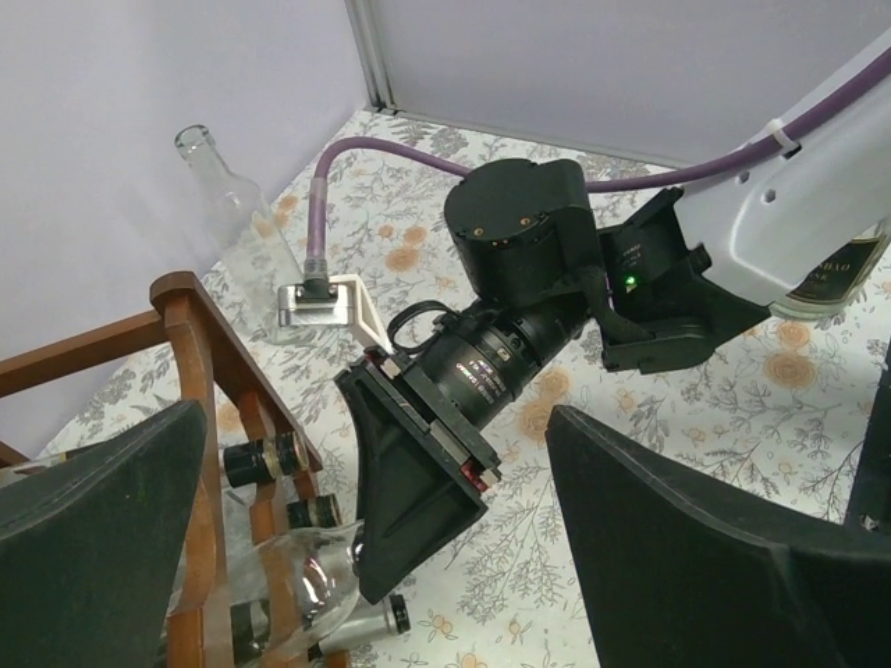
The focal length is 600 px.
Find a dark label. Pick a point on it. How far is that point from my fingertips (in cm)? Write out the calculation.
Where the fingertips would meet: pixel (378, 416), depth ≈ 14.9 cm
Dark label: pixel (829, 284), depth ≈ 50.3 cm
Ahead = object depth − fingertip depth = 50.3 − 14.9 = 35.4 cm
Right of the fingertips ≈ 37.7 cm
Down from the fingertips ≈ -6.6 cm
Straight-line distance = √(ahead² + right² + down²) = √(35.4² + 37.7² + (-6.6)²) = 52.1 cm
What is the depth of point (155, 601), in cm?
11.6
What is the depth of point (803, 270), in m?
0.276
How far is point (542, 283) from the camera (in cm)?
30.2
